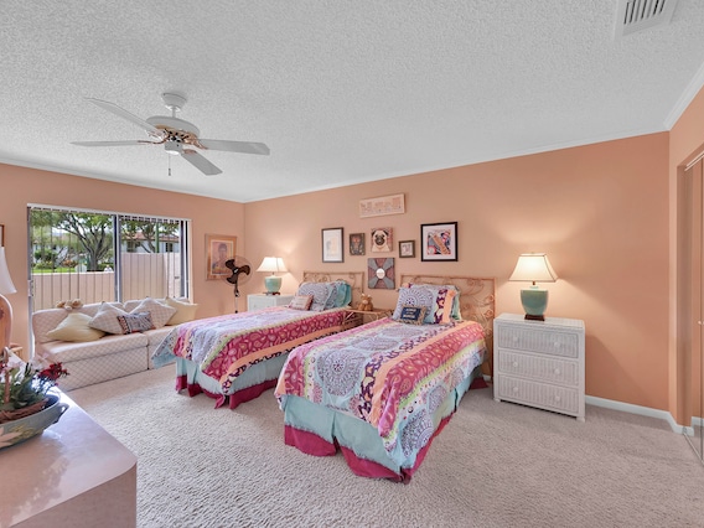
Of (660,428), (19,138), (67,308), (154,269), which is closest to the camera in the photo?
(660,428)

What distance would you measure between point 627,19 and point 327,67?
160cm

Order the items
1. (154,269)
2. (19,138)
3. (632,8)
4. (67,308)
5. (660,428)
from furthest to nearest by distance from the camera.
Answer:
(154,269) > (67,308) > (19,138) > (660,428) > (632,8)

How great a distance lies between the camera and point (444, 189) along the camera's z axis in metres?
3.98

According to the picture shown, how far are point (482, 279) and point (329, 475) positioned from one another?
102 inches

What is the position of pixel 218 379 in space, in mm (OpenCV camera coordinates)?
(-1257, 1097, 3078)

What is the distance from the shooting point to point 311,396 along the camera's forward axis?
2394 millimetres

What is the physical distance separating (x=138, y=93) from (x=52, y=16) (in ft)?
2.27

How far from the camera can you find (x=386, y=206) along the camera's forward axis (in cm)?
446

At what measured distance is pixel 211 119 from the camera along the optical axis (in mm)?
2733

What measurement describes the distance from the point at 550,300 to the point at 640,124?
1.77 metres

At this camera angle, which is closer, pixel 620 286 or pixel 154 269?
pixel 620 286

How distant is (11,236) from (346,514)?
15.9 ft

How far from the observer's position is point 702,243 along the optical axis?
84.8 inches

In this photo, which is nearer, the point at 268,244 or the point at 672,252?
the point at 672,252

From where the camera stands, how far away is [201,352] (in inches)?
127

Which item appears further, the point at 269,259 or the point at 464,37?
the point at 269,259

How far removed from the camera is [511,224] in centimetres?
350

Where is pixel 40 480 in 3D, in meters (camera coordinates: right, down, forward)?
(-0.92, 0.64, 0.98)

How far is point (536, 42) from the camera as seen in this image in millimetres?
1745

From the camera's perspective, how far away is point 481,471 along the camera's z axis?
2.12m

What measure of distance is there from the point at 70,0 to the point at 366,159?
273cm

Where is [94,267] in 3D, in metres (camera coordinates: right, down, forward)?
(-3.69, 0.04, 4.74)
